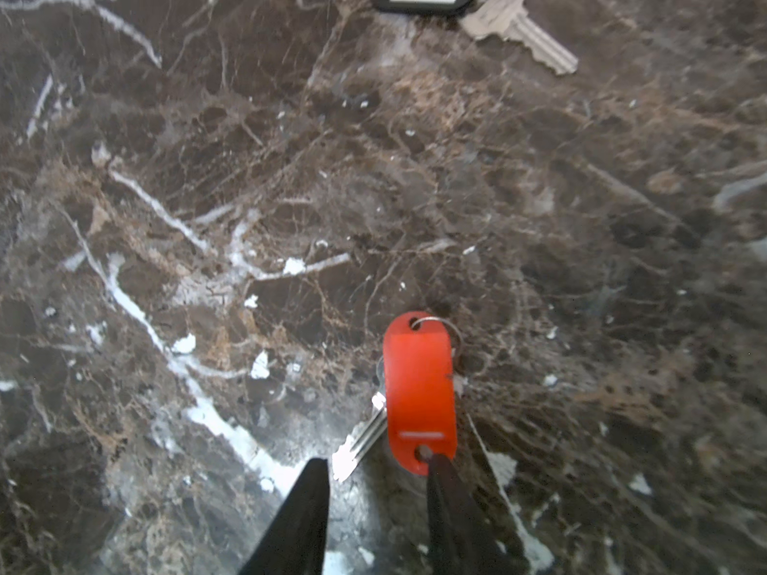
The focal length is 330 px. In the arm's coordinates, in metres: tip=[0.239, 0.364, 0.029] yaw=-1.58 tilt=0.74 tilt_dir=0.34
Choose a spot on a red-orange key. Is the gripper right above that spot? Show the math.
Red-orange key: pixel (416, 351)
Going straight down, the gripper lands at: (390, 459)
Gap right in the picture ≈ 0.012 m
Gap up in the picture ≈ 0.033 m
Picture right, in the arm's axes = (cos(yaw), sin(yaw)) = (cos(-1.58), sin(-1.58)) = (-0.009, -1.000)
Picture up, in the arm's axes = (-sin(yaw), cos(yaw)) = (1.000, -0.009)
Move = gap right * picture right + gap up * picture up = 0.012 * (-0.009, -1.000) + 0.033 * (1.000, -0.009) = (0.033, -0.012) m
New position = tip + move = (0.239, 0.364) + (0.033, -0.012) = (0.272, 0.352) m
Distance to move = sqrt(0.033^2 + (-0.012)^2) = 0.035 m
Lined up (within 0.02 m)? 0.035 >= 0.02, so no
